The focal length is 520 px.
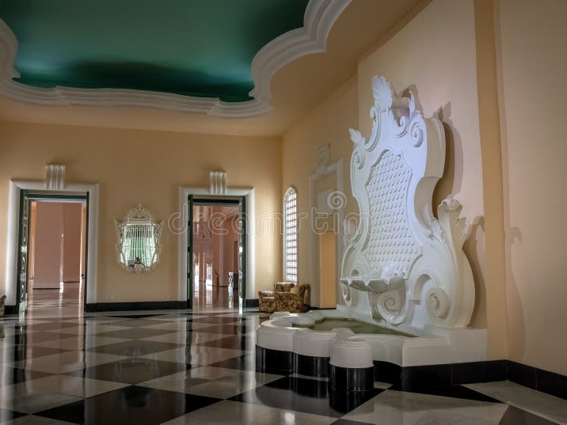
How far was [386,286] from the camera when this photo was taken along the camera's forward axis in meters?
5.18

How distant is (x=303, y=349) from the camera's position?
4.60 m

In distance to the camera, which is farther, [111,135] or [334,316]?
[111,135]

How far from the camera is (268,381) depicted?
169 inches

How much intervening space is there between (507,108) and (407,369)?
94.0 inches

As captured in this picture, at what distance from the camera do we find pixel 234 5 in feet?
22.8

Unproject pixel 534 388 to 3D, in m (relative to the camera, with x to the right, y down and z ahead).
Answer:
(1.96, 1.37, 4.00)

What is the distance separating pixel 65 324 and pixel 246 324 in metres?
2.96

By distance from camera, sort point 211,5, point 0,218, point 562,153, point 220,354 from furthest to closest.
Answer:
point 0,218 → point 211,5 → point 220,354 → point 562,153

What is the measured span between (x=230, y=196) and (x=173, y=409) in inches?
322

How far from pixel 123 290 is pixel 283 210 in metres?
3.72

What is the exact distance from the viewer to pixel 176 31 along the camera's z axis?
7673 millimetres

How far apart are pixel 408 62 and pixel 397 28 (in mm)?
637

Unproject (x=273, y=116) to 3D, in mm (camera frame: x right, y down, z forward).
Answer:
(-193, -1866, 10049)

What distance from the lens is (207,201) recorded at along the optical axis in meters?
11.5

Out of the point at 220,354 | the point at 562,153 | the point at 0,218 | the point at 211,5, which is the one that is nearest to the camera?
the point at 562,153

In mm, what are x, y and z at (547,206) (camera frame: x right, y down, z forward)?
(2023, -48, 3936)

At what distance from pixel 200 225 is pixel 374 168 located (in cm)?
1625

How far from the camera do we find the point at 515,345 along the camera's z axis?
428cm

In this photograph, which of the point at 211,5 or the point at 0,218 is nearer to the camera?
the point at 211,5

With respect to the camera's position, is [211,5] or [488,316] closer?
[488,316]

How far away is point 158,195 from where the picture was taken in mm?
10896

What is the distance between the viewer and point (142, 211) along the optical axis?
1071 cm
